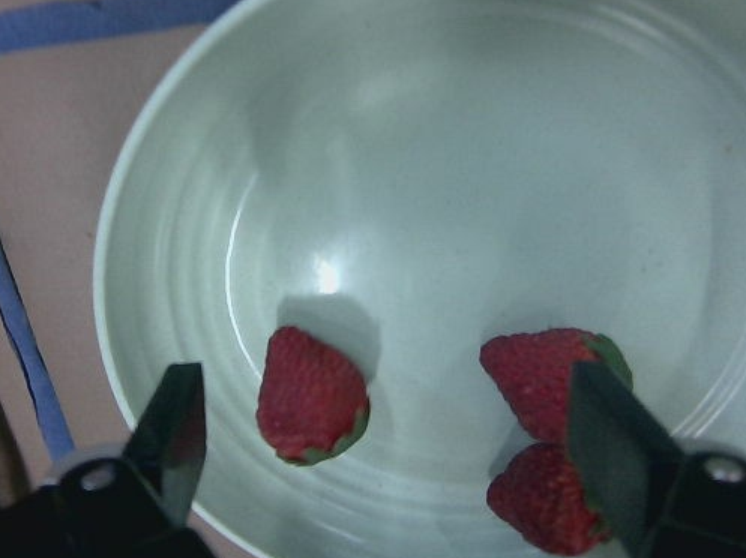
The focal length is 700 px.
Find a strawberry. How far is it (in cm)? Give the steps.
Location: (312, 399)
Edges: (302, 463), (325, 344)
Span in pixels = sqrt((325 - 302)**2 + (463 - 344)**2) = 121 px
True span ~ 3.3 cm
Distance from the camera = focal length * true span / span in pixels = 700 * 3.3 / 121 = 19.1 cm
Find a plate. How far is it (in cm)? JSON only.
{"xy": [476, 126], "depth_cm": 17.4}
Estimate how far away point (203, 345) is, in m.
0.20
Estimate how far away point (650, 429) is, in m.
0.12
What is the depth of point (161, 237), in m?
0.18
